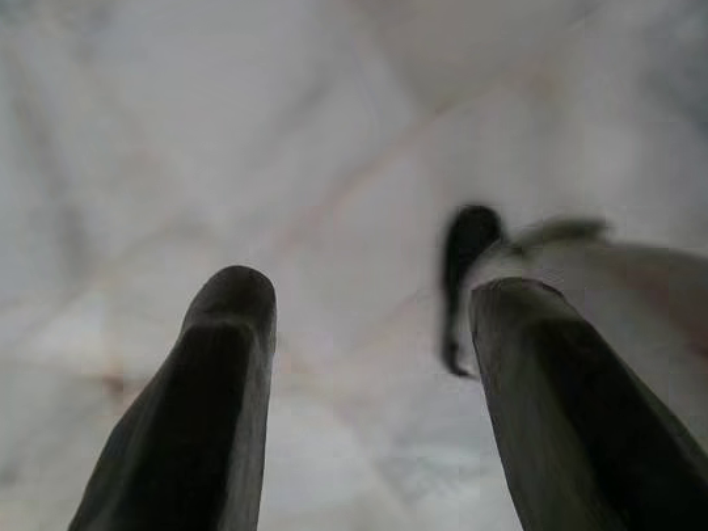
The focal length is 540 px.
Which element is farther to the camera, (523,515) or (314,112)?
(314,112)

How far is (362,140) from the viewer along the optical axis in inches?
24.33

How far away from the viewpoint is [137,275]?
0.643m

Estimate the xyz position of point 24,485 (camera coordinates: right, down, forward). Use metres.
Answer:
(-0.465, 0.310, 0.730)

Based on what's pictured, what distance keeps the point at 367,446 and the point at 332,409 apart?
6.4cm

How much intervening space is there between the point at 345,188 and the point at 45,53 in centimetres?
39.6

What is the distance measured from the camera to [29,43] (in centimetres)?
62.3

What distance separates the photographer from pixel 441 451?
2.155 feet

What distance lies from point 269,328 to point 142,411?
3.1 cm

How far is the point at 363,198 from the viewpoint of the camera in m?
0.625

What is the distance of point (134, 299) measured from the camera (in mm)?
646

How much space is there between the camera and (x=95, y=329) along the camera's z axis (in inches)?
25.83

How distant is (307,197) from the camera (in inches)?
24.67

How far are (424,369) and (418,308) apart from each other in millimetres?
74

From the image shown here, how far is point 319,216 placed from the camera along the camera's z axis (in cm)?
62.9

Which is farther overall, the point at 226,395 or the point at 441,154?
the point at 441,154

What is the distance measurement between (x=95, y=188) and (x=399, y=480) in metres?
0.520

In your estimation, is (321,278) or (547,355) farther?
(321,278)

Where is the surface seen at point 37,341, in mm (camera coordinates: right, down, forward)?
(-409, 98, 671)

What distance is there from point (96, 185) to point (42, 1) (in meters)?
0.223

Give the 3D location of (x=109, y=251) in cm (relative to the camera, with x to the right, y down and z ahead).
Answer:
(-30.0, -1.8, 64.3)
